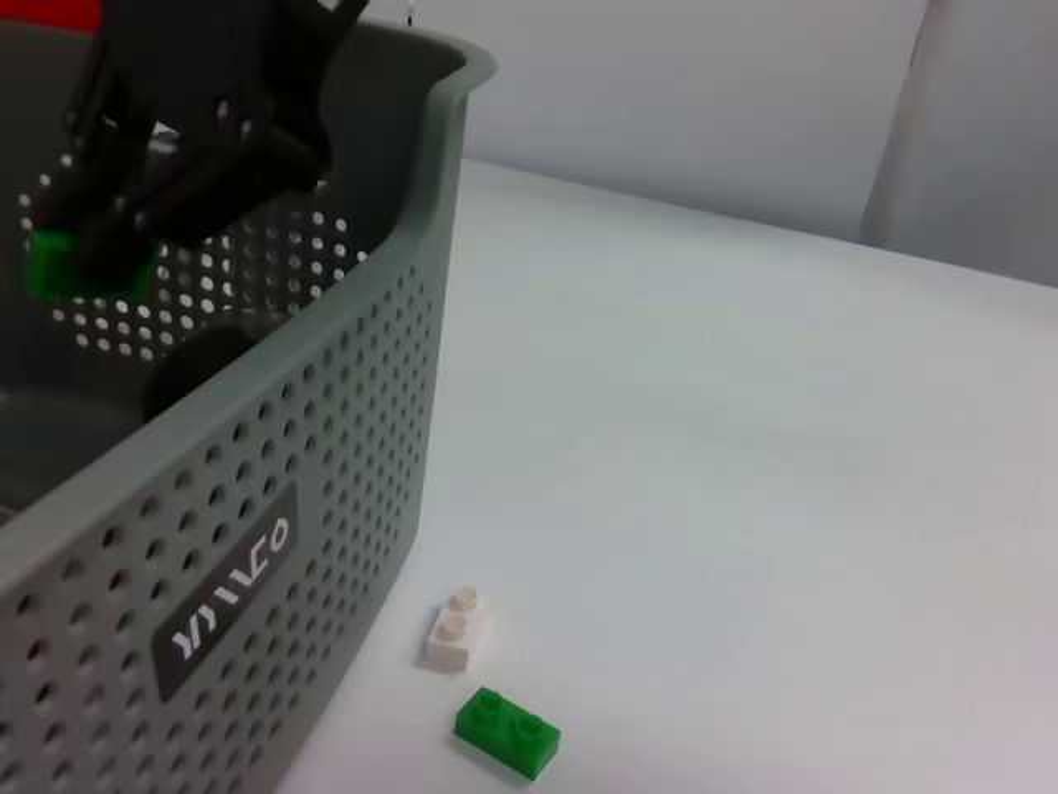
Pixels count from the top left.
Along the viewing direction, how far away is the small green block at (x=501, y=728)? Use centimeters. About 32.5 centimeters.
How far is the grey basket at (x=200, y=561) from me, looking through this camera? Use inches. About 8.4 inches.
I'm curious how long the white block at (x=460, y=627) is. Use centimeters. About 3.2 centimeters.
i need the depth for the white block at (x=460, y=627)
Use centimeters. About 36.2 centimeters.
